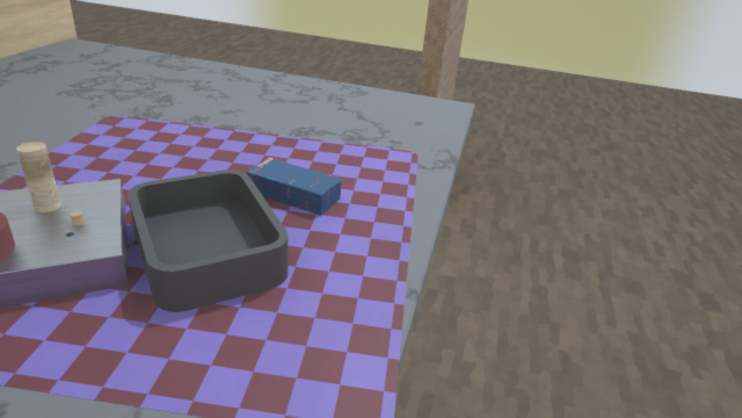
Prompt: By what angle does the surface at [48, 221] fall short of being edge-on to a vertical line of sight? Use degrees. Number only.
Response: 90

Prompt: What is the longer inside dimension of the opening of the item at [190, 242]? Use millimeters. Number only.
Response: 114

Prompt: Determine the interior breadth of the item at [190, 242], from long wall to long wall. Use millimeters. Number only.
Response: 83

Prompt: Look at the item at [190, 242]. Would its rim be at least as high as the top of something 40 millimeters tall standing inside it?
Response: No.

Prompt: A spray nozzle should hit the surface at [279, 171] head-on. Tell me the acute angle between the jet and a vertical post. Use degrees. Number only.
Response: 0

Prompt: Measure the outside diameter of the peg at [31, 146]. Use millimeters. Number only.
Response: 18

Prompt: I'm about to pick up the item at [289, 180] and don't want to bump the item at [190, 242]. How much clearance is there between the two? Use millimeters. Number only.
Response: 22

